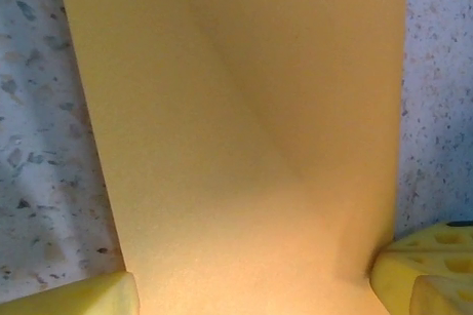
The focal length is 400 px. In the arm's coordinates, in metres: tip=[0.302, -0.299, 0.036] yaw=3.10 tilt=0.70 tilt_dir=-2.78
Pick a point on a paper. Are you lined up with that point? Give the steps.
Paper: at (247, 108)
Where the gripper would land, going straight down: (221, 256)
Error right in the image ≈ 0.008 m
Error up in the image ≈ 0.041 m
Image right, in the arm's axes = (cos(yaw), sin(yaw)) = (cos(3.10), sin(3.10)) = (-0.999, 0.042)
Image up, in the arm's axes = (-sin(yaw), cos(yaw)) = (-0.042, -0.999)
Move = error right × image right + error up × image up = 0.008 × (-0.999, 0.042) + 0.041 × (-0.042, -0.999) = (-0.010, -0.041) m
New position = tip + move = (0.302, -0.299) + (-0.010, -0.041) = (0.292, -0.340) m
Distance to move = √((-0.010)² + (-0.041)²) = 0.042 m
Lined up (within 0.02 m)? 0.042 ≥ 0.02, so no
